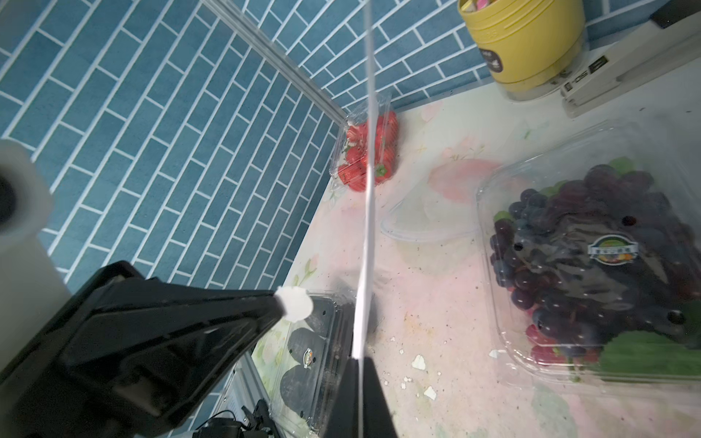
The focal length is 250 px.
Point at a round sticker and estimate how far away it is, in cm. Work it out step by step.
Location: (613, 248)
Edges: (611, 234), (615, 266)
Span in the image = √((615 - 611)² + (266 - 234)²) = 32 px
Actual span ≈ 2.3 cm
Distance = focal length × actual span / span in the image = 250 × 2.3 / 32 = 18.0 cm
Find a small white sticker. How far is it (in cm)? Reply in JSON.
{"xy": [418, 363], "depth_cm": 34.0}
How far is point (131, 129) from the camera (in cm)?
53.1
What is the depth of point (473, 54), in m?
0.455
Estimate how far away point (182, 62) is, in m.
0.567
